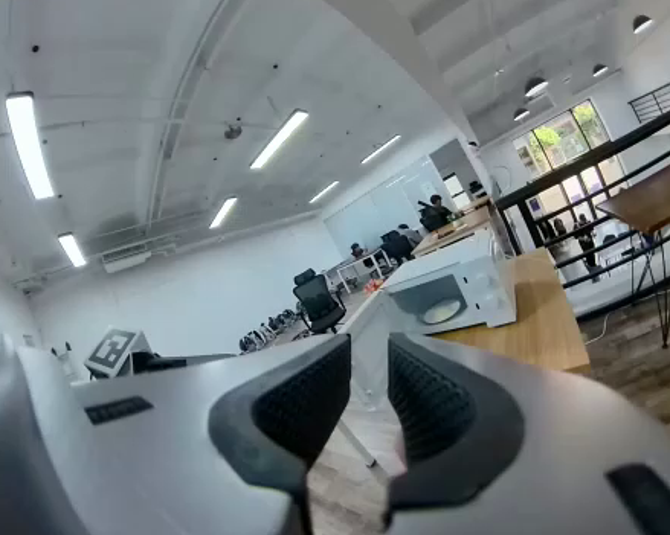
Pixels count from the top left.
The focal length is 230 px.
- Do you think point [168, 229] or point [270, 127] is closer to the camera?
= point [270, 127]
- Do you think the microwave @ [470, 282] or point [481, 60] is closer to the camera?
= microwave @ [470, 282]
- Do you think point [405, 99] or point [191, 99] is closer to the camera?
= point [191, 99]
